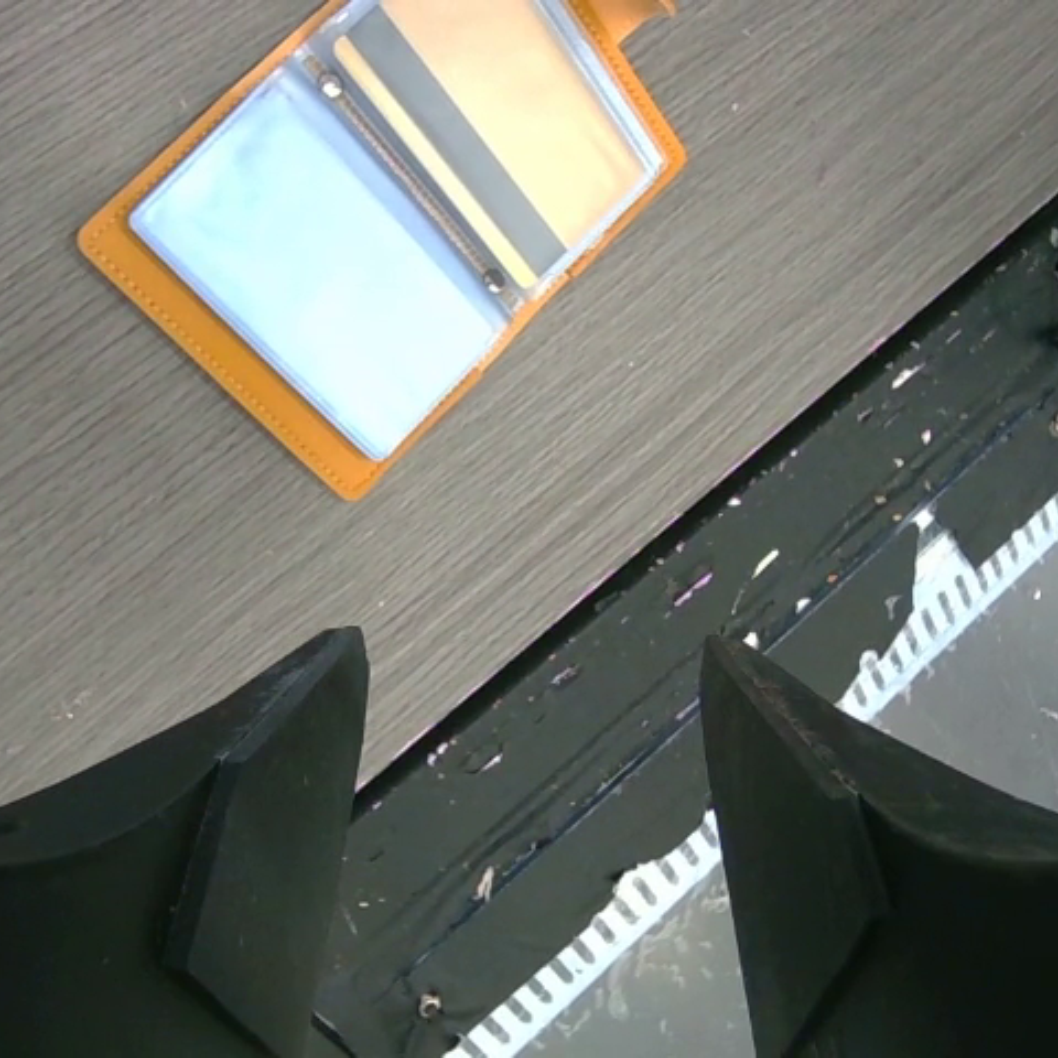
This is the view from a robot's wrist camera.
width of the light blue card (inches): 2.4
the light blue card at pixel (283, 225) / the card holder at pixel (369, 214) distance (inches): 1.0
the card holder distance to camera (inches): 10.6
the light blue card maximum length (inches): 3.7
